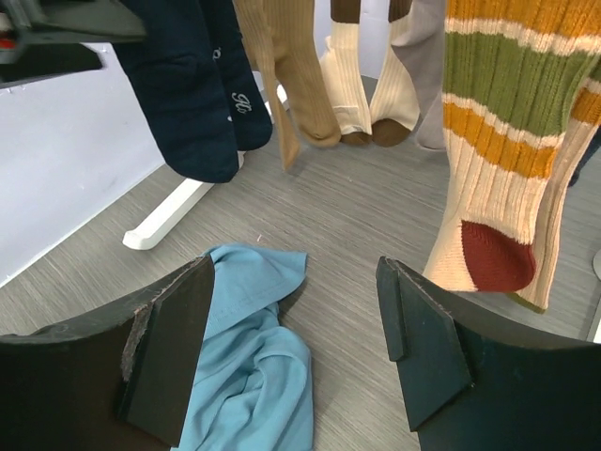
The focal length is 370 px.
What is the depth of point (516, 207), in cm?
19.0
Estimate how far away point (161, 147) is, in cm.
36.5
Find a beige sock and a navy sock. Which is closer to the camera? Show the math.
Beige sock: pixel (339, 61), depth ≈ 45.6 cm
Navy sock: pixel (172, 70), depth ≈ 30.7 cm
Comparison: 30.7 < 45.6
Closer: navy sock
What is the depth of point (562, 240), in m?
0.387
